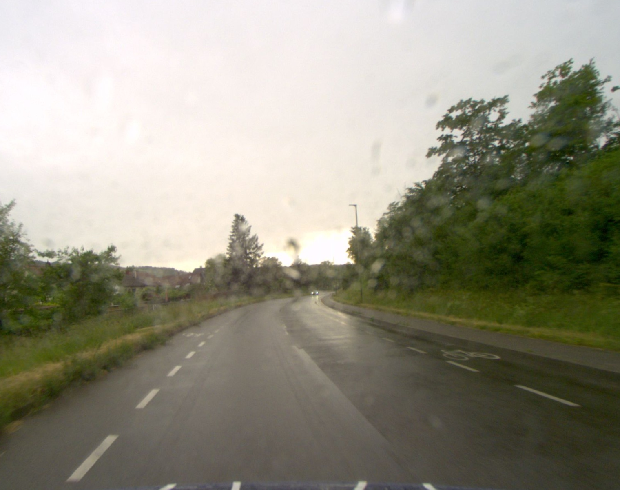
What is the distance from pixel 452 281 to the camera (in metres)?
21.1

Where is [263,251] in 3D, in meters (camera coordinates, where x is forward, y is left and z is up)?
(73.78, 9.87, -1.36)

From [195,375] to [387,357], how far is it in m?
4.55

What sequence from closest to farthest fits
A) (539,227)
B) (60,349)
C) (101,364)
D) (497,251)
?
(101,364)
(60,349)
(539,227)
(497,251)

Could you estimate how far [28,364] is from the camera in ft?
20.0

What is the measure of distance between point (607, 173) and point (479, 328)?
6438 millimetres

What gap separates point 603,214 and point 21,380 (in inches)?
617

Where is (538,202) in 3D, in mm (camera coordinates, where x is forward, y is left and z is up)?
(17046, -8627, 1474)

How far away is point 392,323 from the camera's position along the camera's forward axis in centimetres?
1587

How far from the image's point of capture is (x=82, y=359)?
729 centimetres

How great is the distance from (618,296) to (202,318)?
1588 centimetres

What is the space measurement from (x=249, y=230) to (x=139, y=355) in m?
64.4

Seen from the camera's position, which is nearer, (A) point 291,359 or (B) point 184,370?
(B) point 184,370

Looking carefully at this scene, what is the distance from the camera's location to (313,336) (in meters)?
13.0

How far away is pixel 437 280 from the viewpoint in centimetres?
2215

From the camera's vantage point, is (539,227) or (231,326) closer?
(539,227)

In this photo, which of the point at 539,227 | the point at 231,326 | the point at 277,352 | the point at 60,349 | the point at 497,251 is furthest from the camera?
the point at 231,326

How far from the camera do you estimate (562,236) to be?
46.8ft

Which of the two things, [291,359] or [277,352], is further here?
[277,352]

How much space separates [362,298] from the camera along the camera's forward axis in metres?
31.6

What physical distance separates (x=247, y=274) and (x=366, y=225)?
22654 mm

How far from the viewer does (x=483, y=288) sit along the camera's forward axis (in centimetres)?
1779

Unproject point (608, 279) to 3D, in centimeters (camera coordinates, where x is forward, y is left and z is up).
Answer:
(1236, -817, -112)
